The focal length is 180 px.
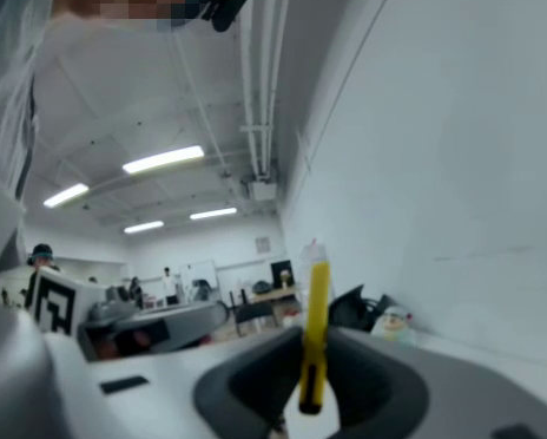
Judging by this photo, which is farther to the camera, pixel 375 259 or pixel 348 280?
pixel 348 280

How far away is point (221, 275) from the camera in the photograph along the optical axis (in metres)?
5.660

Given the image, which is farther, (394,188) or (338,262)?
(338,262)

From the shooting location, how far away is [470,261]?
12.12 inches

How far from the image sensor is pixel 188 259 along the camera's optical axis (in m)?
5.663

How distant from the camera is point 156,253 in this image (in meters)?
5.636

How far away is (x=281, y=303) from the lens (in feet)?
16.948

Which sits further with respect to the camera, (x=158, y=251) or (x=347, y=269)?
(x=158, y=251)

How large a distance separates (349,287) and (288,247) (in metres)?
3.760

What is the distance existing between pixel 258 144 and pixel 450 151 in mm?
3334

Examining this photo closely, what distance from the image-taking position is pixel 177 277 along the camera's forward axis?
17.895 feet

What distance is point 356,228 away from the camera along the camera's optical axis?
1046 millimetres

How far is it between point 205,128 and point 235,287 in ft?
14.996

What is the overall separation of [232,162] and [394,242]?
3.656 m

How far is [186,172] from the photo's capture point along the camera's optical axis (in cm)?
391.5

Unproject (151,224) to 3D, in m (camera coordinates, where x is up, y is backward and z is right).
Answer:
(-0.086, -4.905, -3.580)

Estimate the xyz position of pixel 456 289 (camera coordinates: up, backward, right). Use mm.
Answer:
(-219, -350, 582)

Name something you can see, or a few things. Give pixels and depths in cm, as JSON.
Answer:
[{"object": "thin yellow stick", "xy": [317, 297], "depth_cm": 10.7}]
